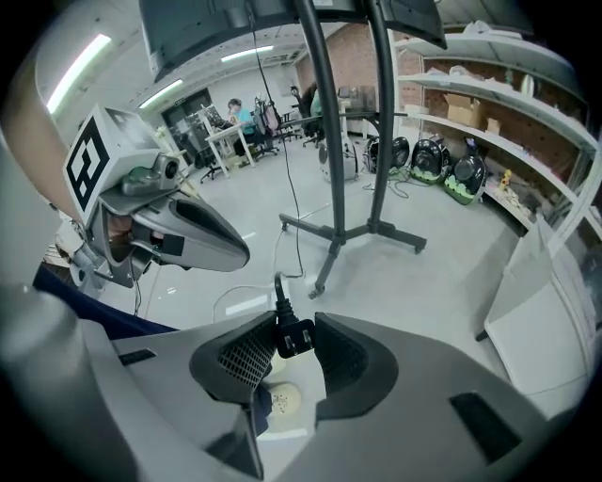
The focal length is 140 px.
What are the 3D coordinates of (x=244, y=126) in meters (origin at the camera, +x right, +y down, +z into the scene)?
(-0.918, -1.958, 1.995)

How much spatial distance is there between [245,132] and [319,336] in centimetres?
295.5

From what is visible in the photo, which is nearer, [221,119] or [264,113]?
[221,119]

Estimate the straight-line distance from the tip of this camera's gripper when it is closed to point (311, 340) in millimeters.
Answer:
31

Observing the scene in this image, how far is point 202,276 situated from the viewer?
83.5 centimetres

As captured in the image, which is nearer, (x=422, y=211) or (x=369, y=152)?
(x=422, y=211)

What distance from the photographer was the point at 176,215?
0.316 feet

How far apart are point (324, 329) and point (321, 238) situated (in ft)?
2.589

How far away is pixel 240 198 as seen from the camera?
1.513 meters

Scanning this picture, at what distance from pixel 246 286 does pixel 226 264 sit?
686mm

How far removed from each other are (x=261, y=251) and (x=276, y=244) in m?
0.107

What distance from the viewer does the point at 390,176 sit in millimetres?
1220

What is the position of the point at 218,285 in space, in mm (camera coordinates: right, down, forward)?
(-468, 269, 767)

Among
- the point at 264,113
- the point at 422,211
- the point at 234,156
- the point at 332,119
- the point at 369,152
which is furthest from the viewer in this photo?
the point at 234,156

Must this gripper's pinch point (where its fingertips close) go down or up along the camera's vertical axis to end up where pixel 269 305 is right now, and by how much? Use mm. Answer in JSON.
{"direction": "down", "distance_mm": 257}

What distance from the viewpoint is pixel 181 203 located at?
0.119 meters

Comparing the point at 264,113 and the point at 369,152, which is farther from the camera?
the point at 264,113

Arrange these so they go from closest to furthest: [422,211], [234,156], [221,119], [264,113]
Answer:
[422,211] < [221,119] < [264,113] < [234,156]

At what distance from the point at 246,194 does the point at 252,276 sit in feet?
3.668

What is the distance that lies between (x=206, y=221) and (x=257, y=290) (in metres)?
0.651

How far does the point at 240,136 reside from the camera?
187.2 cm

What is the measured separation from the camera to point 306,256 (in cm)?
79.8

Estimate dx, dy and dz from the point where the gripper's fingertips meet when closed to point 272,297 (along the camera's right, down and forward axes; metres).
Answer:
(-0.115, 0.221, 0.554)

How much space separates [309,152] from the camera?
2228mm

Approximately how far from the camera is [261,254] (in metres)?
0.875

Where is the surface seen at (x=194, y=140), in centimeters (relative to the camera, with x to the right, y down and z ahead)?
(-347.5, -335.7, 360.7)

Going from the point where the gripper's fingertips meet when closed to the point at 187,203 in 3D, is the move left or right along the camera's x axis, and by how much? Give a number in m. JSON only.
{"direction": "left", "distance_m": 0.106}
